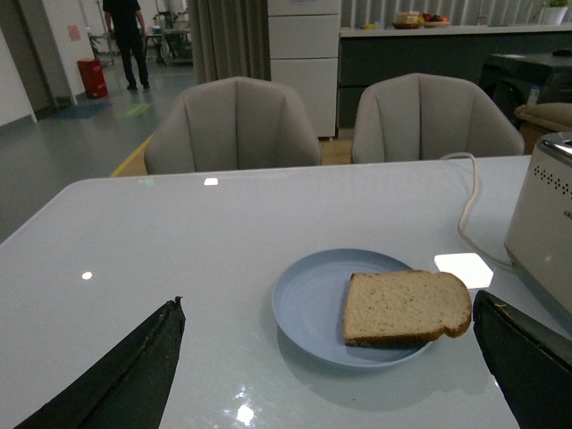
Report the depth value at the surface at (559, 349). Give it in cm. Leave out the unit.
7.5
whether the surface at (323, 382) is farther from the viewer than the surface at (244, 168)
no
The surface at (426, 138) is how far from the camera, in cm? Leave out the unit.
102.2
Looking at this photo, is the surface at (550, 162) farther from the camera than the surface at (456, 99)?
no
Straight-line distance, the surface at (559, 349) to the surface at (244, 168), in cm? Leave out the unit.
99.9
How far from the camera would you say the surface at (222, 185) is, in cm? Leave out the unit.
78.6
